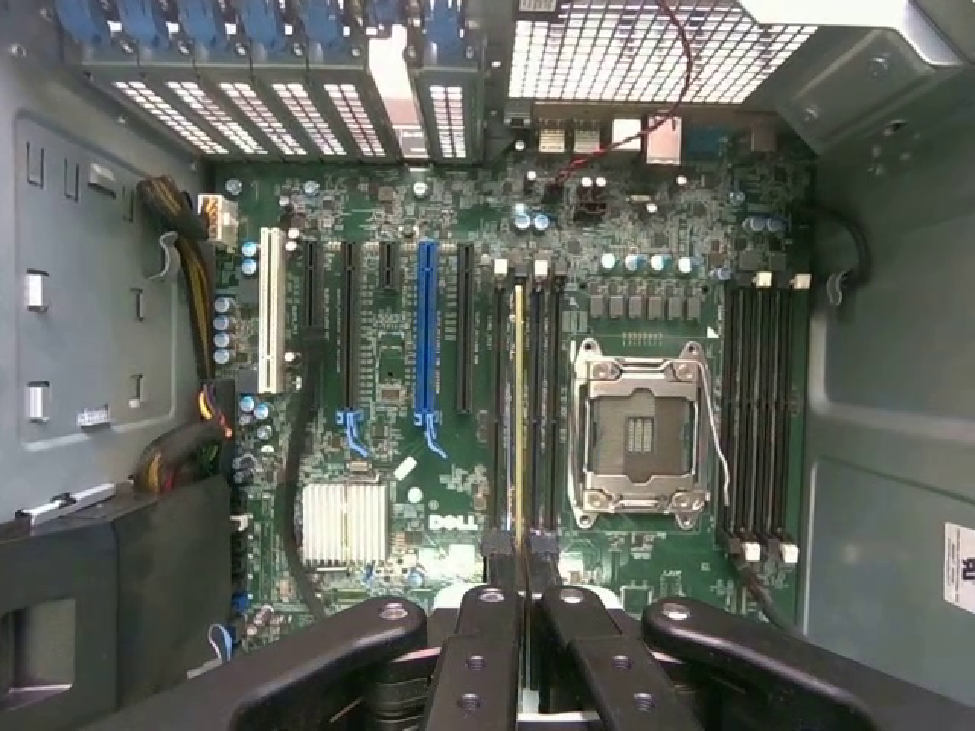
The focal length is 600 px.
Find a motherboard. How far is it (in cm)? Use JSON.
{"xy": [567, 357], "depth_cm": 32.4}
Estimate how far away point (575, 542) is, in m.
0.328
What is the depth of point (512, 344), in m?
0.316
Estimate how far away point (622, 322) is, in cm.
32.4
